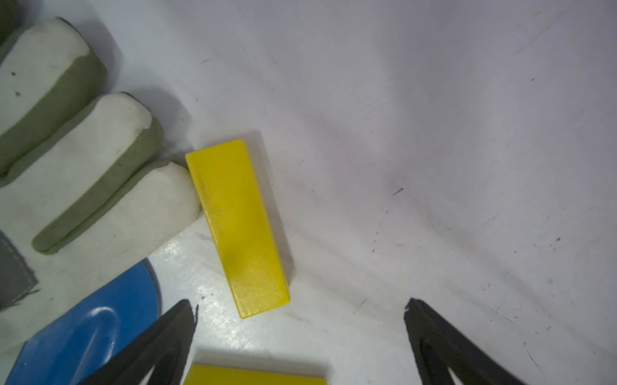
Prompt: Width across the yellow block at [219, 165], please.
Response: ~3.0 cm.

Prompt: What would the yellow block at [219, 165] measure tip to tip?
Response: ~9.1 cm.

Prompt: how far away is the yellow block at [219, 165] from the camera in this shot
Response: ~11.2 cm.

